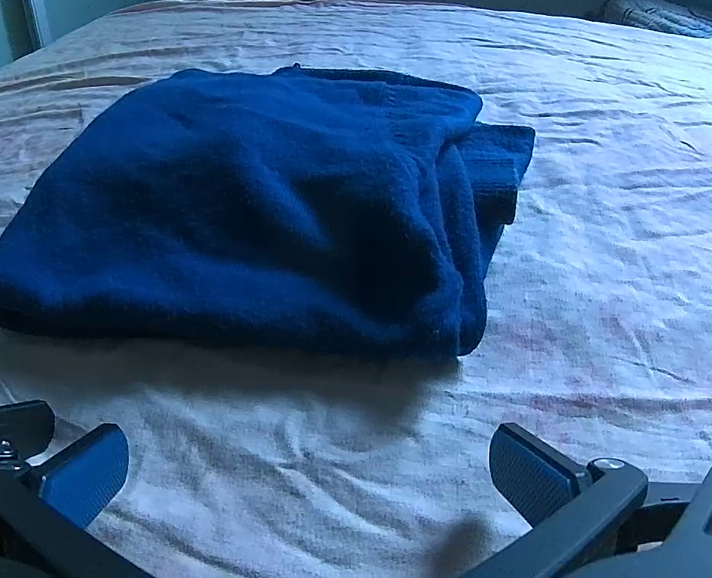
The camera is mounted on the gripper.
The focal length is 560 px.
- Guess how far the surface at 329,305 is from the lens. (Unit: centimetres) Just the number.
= 17.3
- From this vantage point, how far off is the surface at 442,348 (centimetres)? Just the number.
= 16.1
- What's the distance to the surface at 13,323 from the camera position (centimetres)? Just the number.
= 18.3
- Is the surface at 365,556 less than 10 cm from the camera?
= Nope
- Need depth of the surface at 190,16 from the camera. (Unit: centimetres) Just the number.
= 69.2
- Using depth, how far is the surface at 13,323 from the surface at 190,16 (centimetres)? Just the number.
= 65.0
